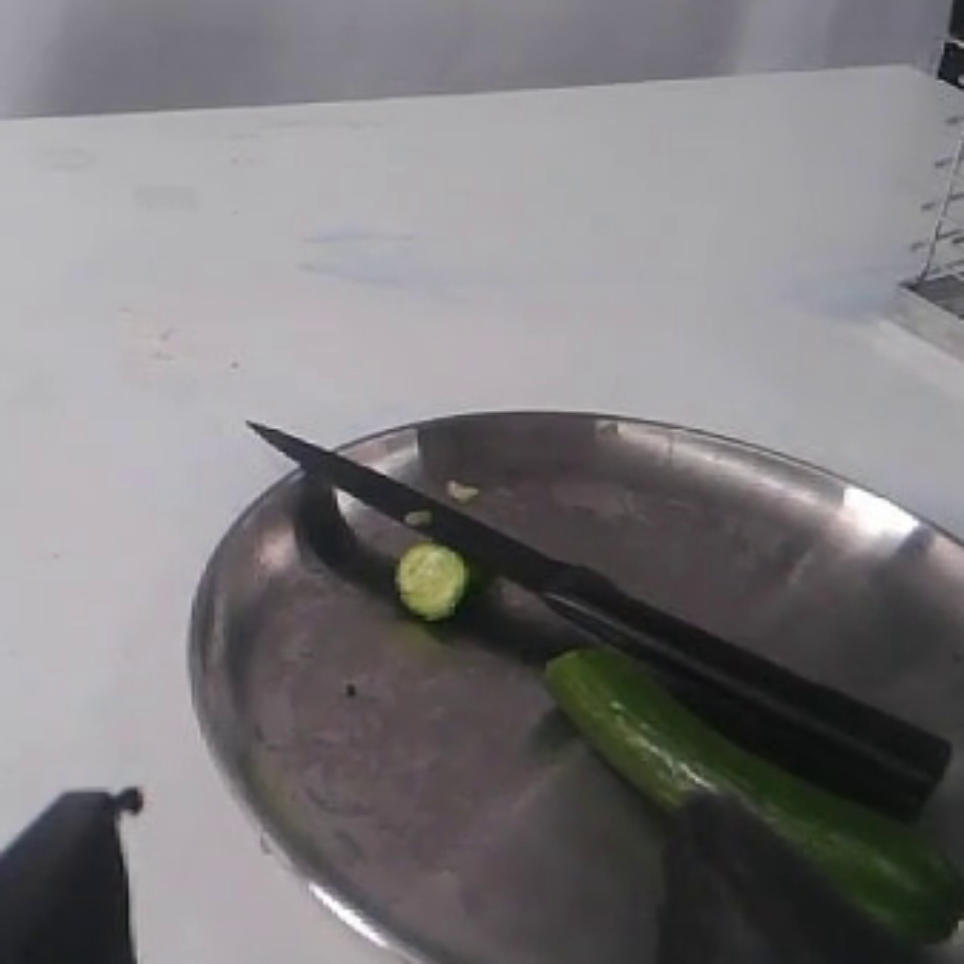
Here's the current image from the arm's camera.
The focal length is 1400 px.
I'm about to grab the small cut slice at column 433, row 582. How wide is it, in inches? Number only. 0.8
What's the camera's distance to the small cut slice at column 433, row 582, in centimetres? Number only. 39.3
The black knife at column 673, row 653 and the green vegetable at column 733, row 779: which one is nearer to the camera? green vegetable
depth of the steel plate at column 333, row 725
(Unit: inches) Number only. 13.9
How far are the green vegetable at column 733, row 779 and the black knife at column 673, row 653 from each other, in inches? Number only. 2.1
